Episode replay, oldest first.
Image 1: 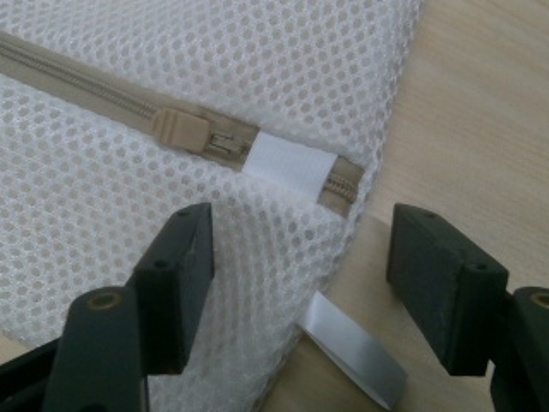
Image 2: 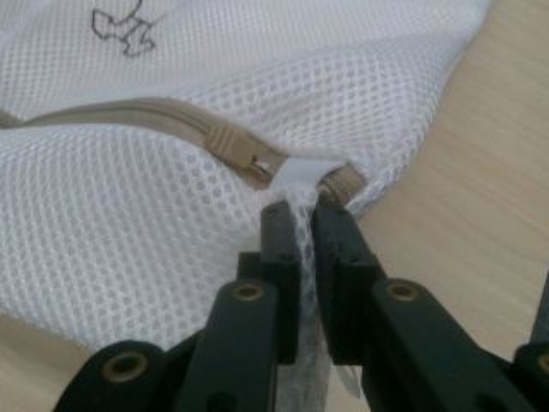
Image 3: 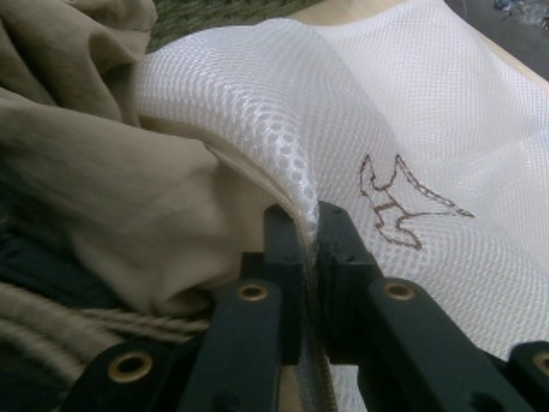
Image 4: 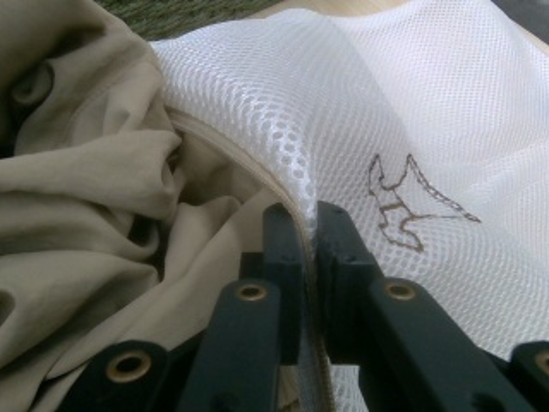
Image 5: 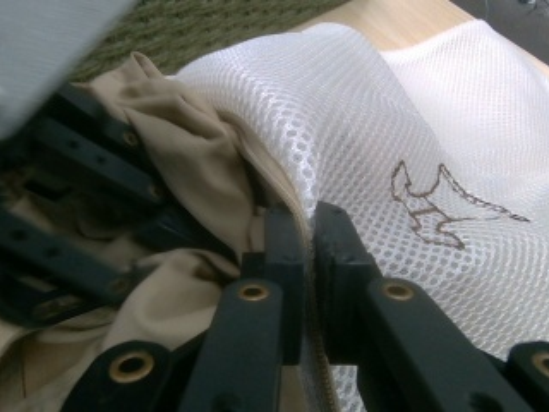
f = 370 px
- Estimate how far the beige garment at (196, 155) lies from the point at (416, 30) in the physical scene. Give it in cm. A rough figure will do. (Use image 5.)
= 37
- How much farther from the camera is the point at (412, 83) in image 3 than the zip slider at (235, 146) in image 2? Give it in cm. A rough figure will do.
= 23
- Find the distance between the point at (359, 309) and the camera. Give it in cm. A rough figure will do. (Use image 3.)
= 7
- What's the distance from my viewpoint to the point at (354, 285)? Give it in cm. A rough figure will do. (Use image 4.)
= 8
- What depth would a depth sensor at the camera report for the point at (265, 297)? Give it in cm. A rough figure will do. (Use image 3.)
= 7
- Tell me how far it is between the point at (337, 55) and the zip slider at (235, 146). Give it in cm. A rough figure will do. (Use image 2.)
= 5
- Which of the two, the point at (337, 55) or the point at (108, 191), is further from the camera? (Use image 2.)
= point at (337, 55)
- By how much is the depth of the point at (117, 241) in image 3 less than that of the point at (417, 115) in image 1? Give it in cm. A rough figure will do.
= 3
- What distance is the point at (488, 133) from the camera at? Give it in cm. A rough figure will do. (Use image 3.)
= 33
